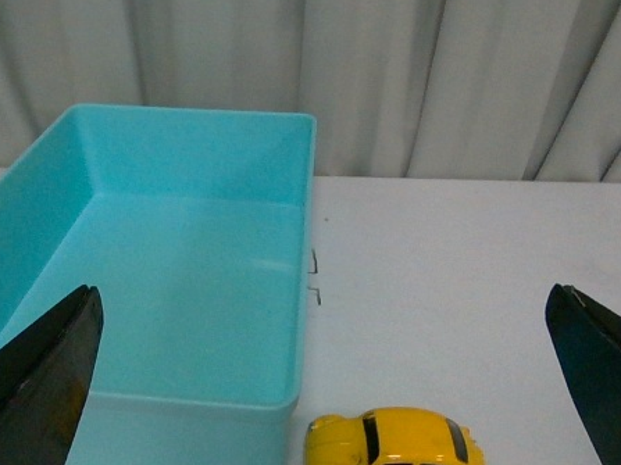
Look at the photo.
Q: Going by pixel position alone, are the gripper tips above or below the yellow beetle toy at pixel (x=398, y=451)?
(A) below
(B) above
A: B
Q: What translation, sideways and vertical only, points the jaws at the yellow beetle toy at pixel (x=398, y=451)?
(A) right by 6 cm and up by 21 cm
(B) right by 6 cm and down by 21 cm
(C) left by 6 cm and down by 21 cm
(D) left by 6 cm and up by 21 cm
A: B
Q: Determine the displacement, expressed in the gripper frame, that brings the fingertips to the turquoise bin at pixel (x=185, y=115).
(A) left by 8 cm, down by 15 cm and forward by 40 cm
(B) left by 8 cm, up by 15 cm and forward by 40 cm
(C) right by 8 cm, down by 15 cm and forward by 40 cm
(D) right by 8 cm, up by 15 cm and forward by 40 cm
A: A
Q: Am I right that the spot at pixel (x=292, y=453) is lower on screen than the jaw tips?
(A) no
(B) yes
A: B
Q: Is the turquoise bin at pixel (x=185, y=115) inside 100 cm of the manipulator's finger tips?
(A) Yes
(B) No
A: A
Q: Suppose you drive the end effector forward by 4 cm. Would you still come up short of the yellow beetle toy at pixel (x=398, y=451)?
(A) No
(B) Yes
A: B
